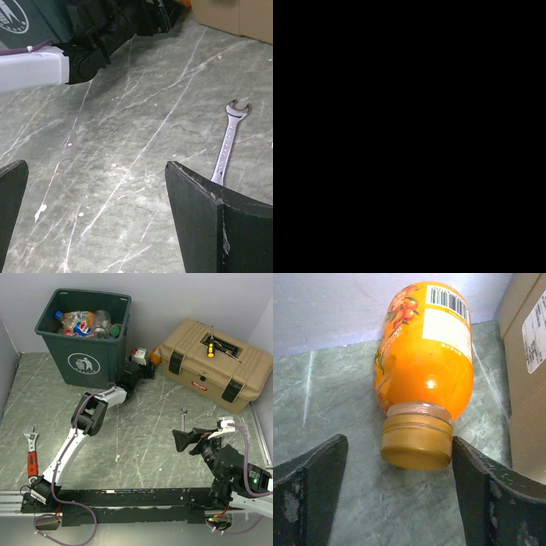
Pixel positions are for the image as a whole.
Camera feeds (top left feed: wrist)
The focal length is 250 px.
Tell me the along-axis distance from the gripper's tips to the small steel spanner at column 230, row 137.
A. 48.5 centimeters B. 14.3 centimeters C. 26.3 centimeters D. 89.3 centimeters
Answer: B
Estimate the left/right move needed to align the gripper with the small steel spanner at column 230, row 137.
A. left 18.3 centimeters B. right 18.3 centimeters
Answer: B
